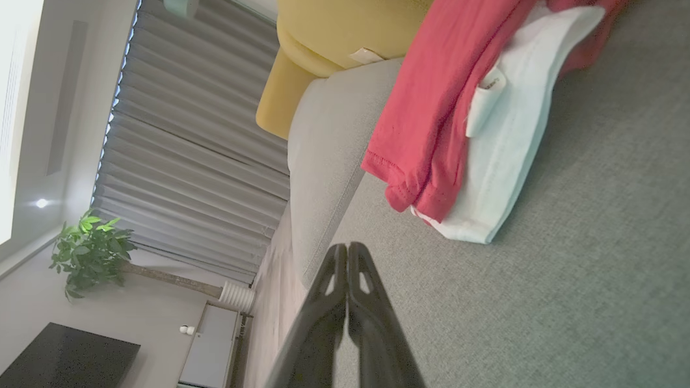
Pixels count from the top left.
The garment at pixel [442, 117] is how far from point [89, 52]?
4317 millimeters
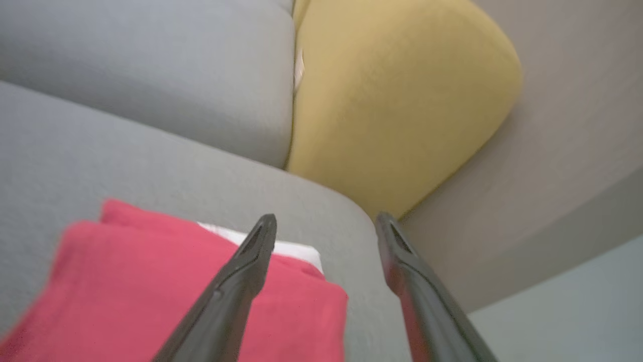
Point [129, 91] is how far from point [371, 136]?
417 millimeters
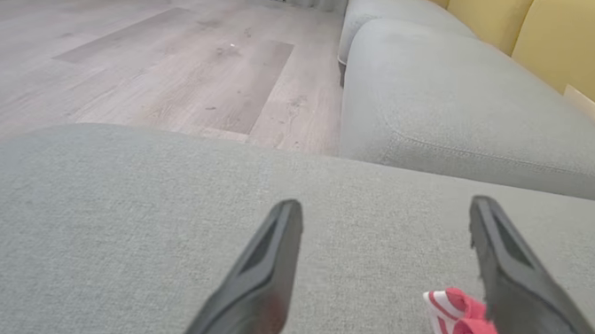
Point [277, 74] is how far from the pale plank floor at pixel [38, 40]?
885 millimeters
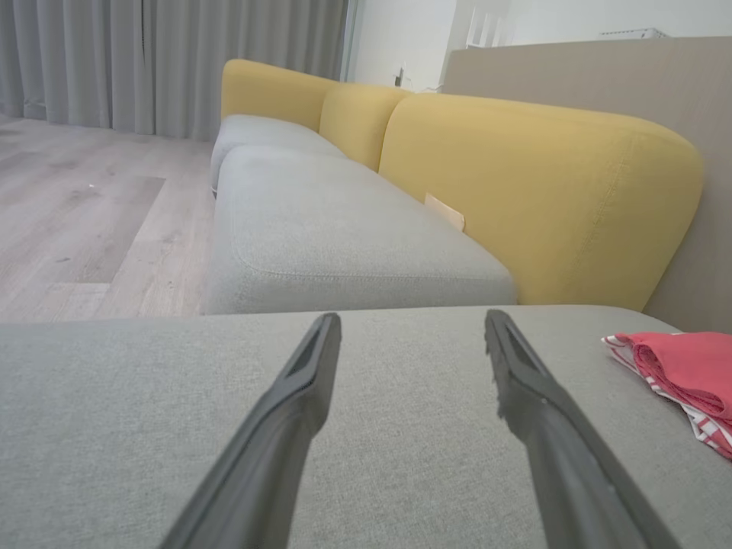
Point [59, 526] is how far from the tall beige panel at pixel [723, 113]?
1105 millimeters
